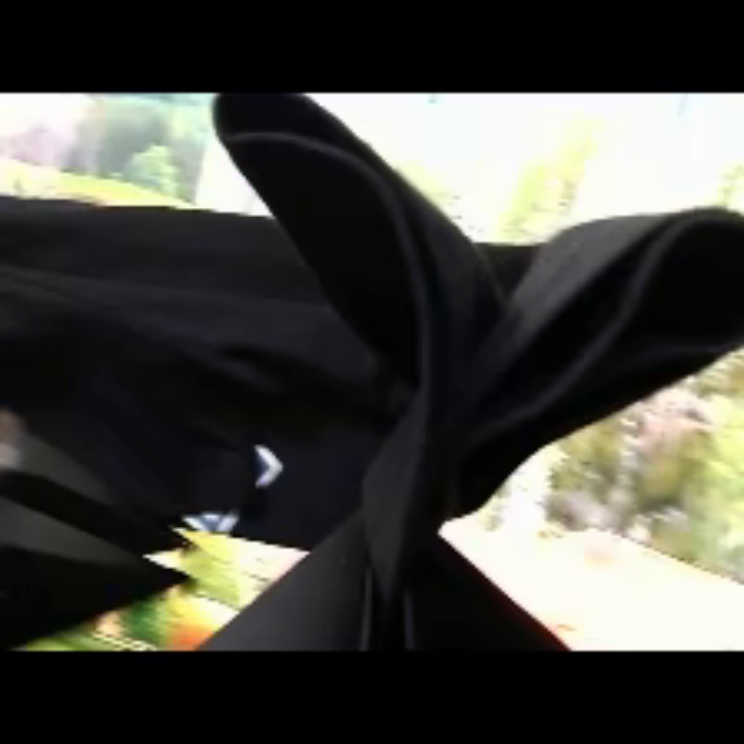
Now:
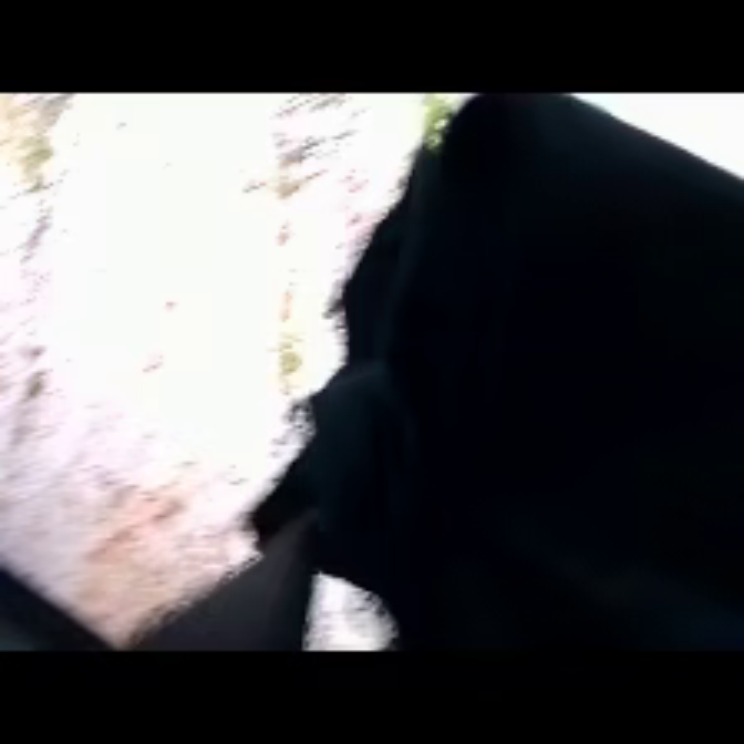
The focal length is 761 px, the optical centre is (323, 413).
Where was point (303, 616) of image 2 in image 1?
on the gripper
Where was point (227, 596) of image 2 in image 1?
on the gripper
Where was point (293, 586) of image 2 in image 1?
on the gripper
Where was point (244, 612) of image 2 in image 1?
on the gripper
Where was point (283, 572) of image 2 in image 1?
on the gripper
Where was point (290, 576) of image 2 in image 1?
on the gripper
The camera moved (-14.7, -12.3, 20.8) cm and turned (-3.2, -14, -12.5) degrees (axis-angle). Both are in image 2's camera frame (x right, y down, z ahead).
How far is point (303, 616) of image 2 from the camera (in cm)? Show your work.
In image 1: it moves with the camera, so can't triangulate
Depth ≈ 11.8 cm
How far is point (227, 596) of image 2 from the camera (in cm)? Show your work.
In image 1: it moves with the camera, so can't triangulate
Depth ≈ 12.0 cm
